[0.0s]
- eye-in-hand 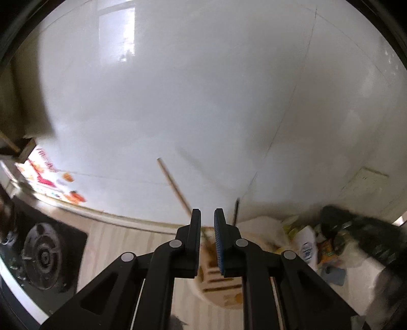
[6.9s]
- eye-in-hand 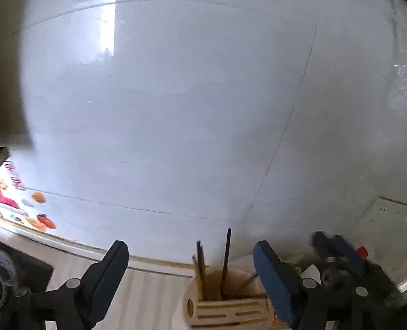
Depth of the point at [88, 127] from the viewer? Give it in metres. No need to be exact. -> Close to 0.21 metres.
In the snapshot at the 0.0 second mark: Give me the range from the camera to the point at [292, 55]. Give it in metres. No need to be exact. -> The point at [292, 55] sits about 0.11 metres away.
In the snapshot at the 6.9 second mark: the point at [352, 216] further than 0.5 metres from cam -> No.
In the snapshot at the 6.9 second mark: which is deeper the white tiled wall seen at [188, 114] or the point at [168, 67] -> The white tiled wall seen at [188, 114] sits farther back.
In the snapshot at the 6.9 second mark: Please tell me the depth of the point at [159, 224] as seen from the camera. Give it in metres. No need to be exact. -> About 0.32 metres.
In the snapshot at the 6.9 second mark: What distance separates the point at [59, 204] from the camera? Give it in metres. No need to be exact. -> 0.30 metres, roughly.
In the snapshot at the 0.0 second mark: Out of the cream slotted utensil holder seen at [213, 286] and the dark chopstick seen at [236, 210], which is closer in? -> That would be the cream slotted utensil holder.
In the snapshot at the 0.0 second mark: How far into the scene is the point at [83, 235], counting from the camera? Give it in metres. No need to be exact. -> Depth: 0.35 metres.
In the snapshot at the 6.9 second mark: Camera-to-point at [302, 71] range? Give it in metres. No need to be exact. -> Estimated at 0.17 metres.
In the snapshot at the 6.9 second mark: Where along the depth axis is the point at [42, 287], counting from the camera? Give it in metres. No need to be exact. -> It's about 0.30 metres away.
